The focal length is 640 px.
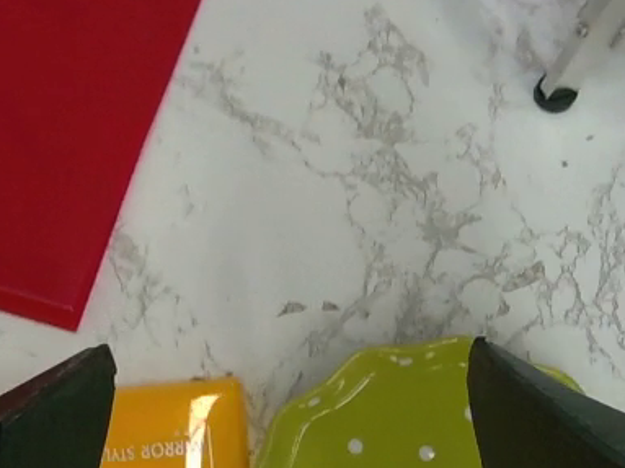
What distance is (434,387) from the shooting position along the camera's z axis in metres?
0.315

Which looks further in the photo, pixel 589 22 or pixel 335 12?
pixel 335 12

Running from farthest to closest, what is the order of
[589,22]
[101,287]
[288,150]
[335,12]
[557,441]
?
1. [335,12]
2. [288,150]
3. [101,287]
4. [589,22]
5. [557,441]

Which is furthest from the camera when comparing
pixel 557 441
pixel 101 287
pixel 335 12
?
pixel 335 12

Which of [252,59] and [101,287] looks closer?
[101,287]

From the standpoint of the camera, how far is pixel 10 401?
103 millimetres

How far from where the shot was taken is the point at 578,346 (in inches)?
13.10

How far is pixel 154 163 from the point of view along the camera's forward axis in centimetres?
36.8

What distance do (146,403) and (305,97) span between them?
0.639ft

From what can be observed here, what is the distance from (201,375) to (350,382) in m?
0.079

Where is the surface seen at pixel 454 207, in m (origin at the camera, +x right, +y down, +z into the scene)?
(0.078, -0.014, 0.358)

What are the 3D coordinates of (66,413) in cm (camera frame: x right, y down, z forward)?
(-4.6, 3.3, 11.4)

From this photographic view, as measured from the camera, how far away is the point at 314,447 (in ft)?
1.004

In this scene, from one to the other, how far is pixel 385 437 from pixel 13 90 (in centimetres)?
29.2

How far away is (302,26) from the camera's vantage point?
395 millimetres

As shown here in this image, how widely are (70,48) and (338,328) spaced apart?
0.767 feet

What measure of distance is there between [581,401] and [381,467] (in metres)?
0.219

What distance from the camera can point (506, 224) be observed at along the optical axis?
35.4 cm

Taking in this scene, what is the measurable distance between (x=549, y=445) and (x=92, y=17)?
0.381 metres

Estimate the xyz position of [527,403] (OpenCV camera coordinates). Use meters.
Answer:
(0.037, 0.029, 0.109)

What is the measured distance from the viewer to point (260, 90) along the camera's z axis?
1.252 ft

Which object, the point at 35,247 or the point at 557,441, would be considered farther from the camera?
the point at 35,247

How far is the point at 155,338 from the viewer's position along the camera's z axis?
1.101 feet
